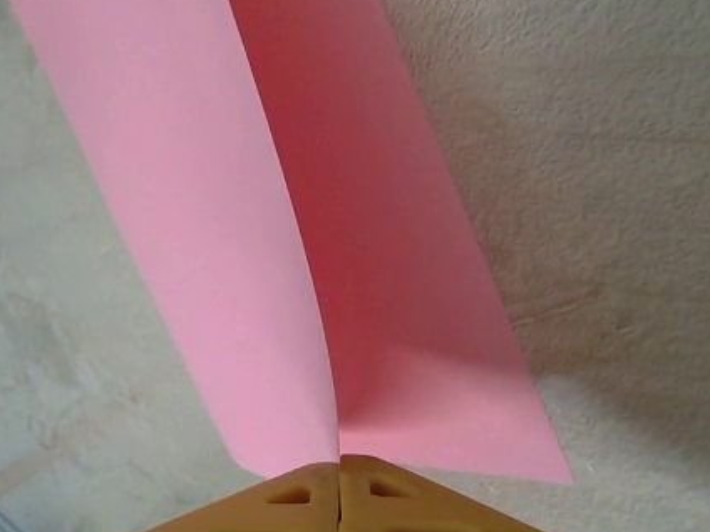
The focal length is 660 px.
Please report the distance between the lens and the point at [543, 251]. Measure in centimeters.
8.8 cm.
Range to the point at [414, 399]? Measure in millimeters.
118 mm.
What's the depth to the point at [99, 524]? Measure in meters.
0.334 m.
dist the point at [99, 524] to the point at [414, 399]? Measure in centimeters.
28.0 cm.
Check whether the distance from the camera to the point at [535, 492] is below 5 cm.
Nope.
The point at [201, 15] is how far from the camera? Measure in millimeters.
110 mm.
